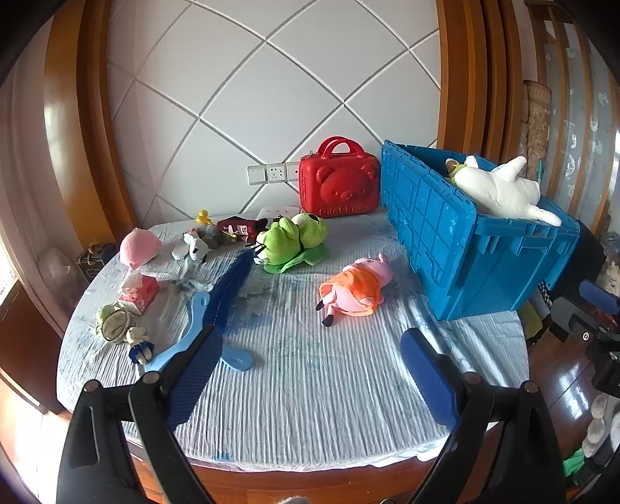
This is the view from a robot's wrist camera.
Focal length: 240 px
<question>Tell me how far into the scene the table at pixel column 310, row 407 sits, measured from the camera. Measure in mm. No need to be exact. Reply in plain English.</question>
<answer>It's roughly 370 mm from the lens.</answer>
<question>Distance of the panelled wall at pixel column 252, row 97 from the lens (mm)? No need to be exact. Reply in plain English.</question>
<answer>763 mm or so.</answer>
<question>Depth of the blue crate at pixel column 465, row 248 from the viewer (mm)? No need to be exact. Reply in plain English.</question>
<answer>326 mm.</answer>
<question>For the surface at column 390, row 135 and the surface at column 239, row 270, whose distance to the camera is larger? Reply in plain English.</question>
<answer>The surface at column 390, row 135, by depth.</answer>
<question>How far off is the surface at column 440, row 217 from whoever took this picture (mm)? No need to be exact. Reply in plain English.</question>
<answer>The surface at column 440, row 217 sits about 386 mm away.</answer>
